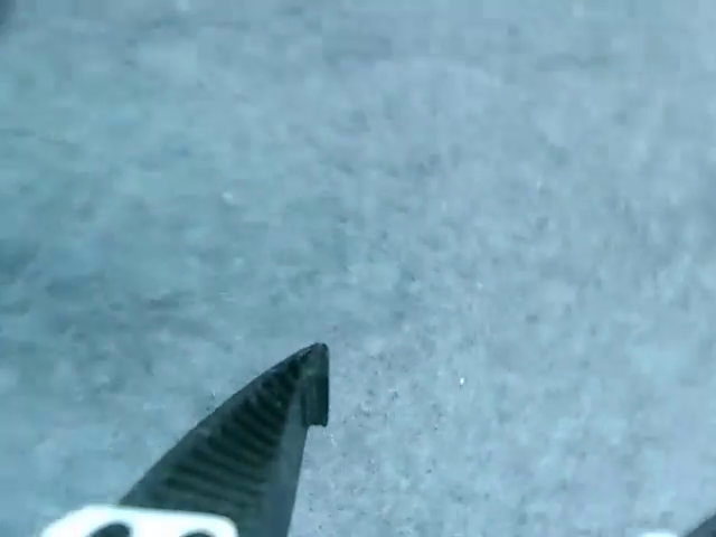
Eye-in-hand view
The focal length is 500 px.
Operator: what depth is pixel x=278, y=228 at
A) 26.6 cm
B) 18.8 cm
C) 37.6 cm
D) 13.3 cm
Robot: B
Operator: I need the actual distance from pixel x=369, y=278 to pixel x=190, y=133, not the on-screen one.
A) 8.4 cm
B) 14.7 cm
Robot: A
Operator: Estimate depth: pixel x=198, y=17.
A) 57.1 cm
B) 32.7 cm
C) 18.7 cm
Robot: C
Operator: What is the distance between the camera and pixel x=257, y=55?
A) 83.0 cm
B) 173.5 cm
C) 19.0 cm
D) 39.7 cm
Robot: C
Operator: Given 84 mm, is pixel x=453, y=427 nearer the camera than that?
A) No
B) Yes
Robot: A
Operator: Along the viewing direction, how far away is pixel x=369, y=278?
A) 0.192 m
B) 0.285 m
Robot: A
